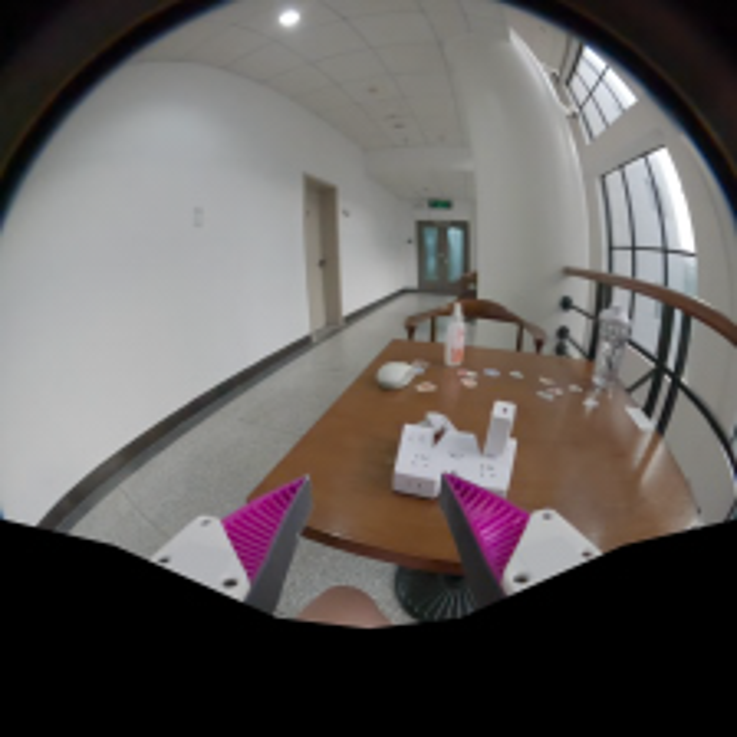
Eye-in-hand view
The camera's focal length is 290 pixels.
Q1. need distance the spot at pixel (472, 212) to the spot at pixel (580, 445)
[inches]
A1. 303.5

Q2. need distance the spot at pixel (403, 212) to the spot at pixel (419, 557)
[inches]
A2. 314.5

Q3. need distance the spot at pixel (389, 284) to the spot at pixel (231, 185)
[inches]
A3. 188.1

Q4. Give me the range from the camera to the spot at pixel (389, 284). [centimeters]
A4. 634.7

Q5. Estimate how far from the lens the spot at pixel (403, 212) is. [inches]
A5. 271.1

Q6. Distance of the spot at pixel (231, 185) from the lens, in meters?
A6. 1.872

